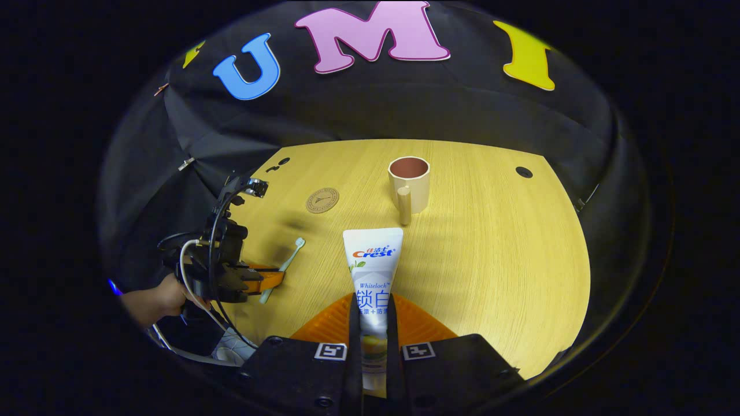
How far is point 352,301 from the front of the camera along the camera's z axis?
124mm

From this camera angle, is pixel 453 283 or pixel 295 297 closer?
pixel 453 283

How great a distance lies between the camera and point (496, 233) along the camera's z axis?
29.8cm

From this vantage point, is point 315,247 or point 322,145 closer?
point 315,247

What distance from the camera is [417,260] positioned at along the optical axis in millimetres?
306

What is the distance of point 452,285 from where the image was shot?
26.0cm

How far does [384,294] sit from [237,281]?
0.197m

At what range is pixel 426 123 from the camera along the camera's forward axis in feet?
1.609

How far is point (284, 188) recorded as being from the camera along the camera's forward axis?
546 millimetres

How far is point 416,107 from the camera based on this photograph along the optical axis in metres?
0.440

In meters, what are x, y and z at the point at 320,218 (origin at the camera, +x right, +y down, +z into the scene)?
(-0.117, 0.012, 0.423)

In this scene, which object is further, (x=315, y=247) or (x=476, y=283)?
(x=315, y=247)

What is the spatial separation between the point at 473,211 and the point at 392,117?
394 mm

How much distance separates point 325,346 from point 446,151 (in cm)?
57.8

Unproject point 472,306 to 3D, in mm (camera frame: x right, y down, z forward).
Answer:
(158, 164, 226)

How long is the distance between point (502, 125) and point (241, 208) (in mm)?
899

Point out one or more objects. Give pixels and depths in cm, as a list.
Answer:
- desk [491,259]: 26.9 cm
- empty cup [409,184]: 31.7 cm
- paste [373,272]: 13.5 cm

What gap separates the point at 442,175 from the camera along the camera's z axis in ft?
1.419
